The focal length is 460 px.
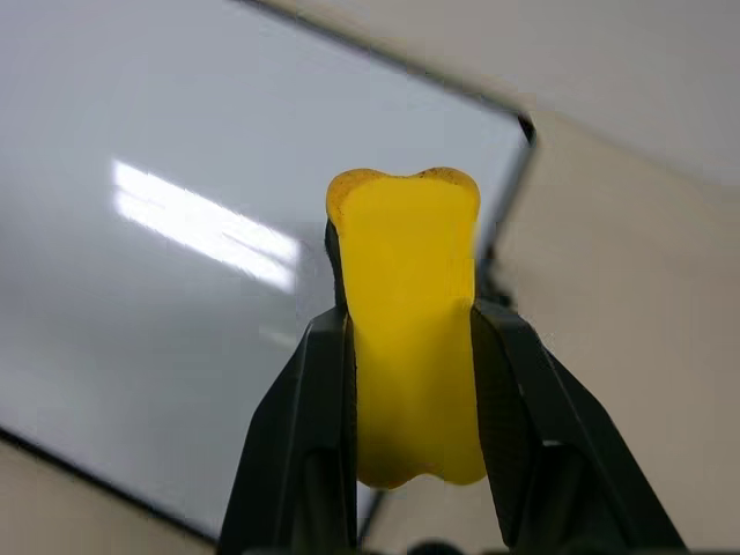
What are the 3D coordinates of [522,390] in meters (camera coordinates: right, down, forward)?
(0.024, 0.017, 0.070)

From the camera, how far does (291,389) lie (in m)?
0.071

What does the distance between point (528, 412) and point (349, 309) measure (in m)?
0.040

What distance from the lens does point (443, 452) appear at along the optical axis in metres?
0.093

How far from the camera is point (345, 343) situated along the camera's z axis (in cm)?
8.6

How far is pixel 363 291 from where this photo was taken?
9.2cm

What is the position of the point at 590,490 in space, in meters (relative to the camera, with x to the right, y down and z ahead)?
(0.031, 0.029, 0.061)

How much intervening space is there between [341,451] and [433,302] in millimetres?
40

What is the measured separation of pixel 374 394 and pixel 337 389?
2.2cm

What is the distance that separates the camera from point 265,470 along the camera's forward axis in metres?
0.062

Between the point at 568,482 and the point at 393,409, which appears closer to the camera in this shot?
the point at 568,482

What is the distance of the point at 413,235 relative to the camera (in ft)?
0.316

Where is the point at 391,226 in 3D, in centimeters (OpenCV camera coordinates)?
(0.6, -1.1, 9.6)

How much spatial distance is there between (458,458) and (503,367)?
0.028 metres

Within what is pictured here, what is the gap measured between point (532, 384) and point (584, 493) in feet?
0.052

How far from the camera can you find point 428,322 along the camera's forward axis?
9.3 cm

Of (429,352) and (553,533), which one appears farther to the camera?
(429,352)

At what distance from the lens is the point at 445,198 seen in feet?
0.344

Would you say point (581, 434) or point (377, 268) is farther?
point (377, 268)

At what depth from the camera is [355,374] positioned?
0.089 m

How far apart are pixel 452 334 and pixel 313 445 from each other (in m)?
0.041
